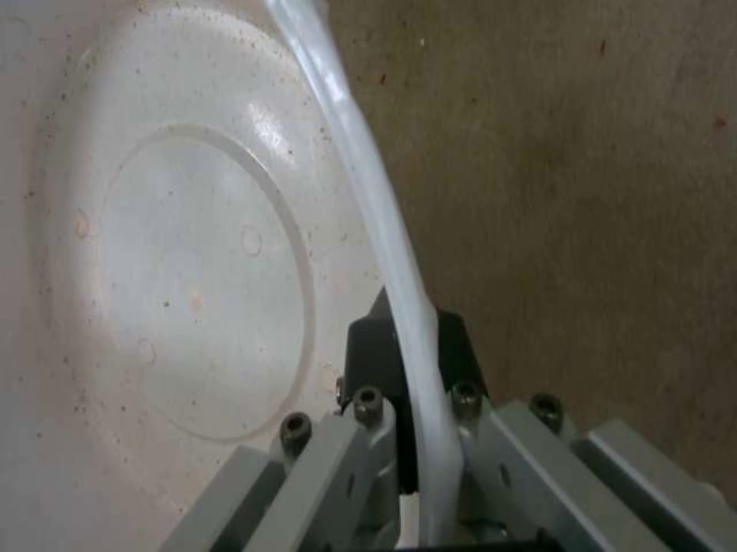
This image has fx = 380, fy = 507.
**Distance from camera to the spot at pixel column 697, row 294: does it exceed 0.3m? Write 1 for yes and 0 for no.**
1

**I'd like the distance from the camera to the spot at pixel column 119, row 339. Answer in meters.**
0.182m.

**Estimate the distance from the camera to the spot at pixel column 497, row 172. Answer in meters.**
0.676m.

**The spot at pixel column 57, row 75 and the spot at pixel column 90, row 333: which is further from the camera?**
The spot at pixel column 90, row 333.

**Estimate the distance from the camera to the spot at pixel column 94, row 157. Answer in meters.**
0.163m.

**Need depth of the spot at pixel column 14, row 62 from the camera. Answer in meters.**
0.145m.

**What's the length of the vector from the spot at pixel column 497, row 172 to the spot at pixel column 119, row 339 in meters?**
0.627m.

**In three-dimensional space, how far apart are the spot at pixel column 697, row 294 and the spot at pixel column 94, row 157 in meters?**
0.821m.

